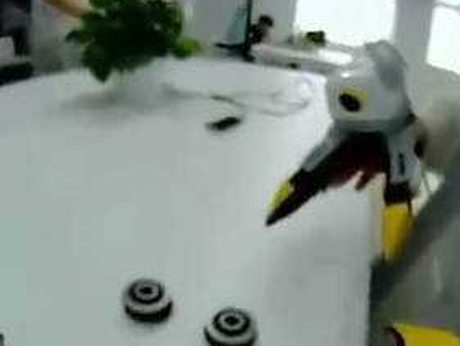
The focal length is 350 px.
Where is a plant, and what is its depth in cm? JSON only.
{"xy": [123, 33], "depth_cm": 80.5}
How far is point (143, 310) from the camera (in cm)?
27.0
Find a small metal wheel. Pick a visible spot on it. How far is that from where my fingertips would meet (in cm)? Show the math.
Where the fingertips would meet: pixel (200, 335), depth: about 11.6 cm
Small metal wheel: pixel (144, 299), depth: about 27.9 cm
Forward = object depth - fingertip depth = 27.9 - 11.6 = 16.3 cm
Right of the fingertips: about -4.2 cm
Down from the fingertips: about 4.8 cm
Total distance = sqrt(forward^2 + right^2 + down^2) = sqrt(16.3^2 + (-4.2)^2 + 4.8^2) = 17.5 cm
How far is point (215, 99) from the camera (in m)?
1.03
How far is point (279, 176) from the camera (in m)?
0.56
